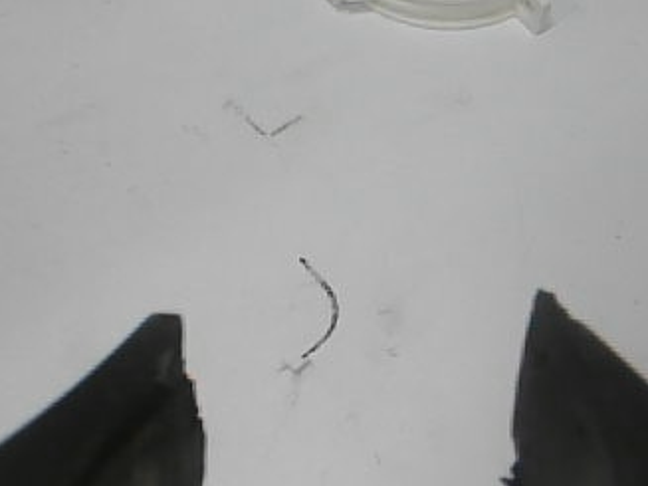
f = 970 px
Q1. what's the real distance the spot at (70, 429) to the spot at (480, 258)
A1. 0.311 metres

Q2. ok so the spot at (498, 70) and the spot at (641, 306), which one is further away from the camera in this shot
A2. the spot at (498, 70)

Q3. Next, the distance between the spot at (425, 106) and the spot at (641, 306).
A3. 0.126 metres

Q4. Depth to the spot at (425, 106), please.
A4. 0.427 metres

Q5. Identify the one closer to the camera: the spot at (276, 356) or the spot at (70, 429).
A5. the spot at (70, 429)

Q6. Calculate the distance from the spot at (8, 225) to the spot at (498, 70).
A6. 0.222 metres

